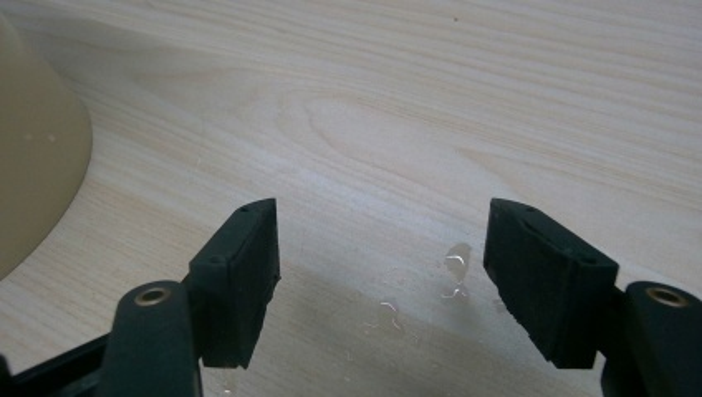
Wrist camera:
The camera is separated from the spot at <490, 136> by 15 cm.
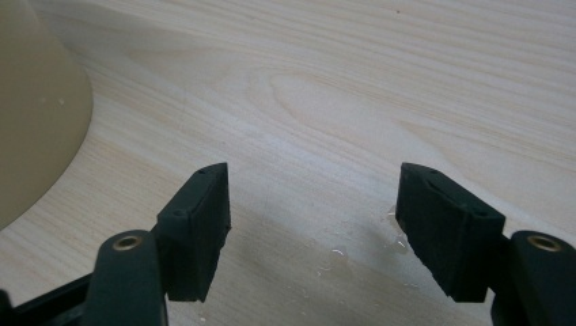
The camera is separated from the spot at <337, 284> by 11 cm.
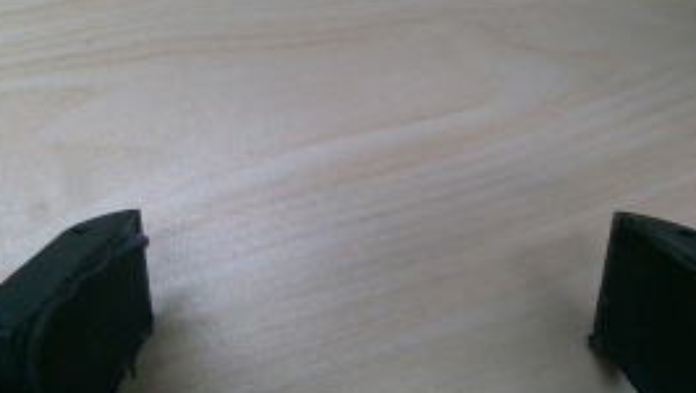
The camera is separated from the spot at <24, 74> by 13 cm.
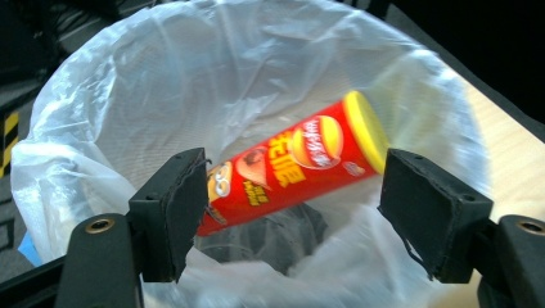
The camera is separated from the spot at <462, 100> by 17 cm.
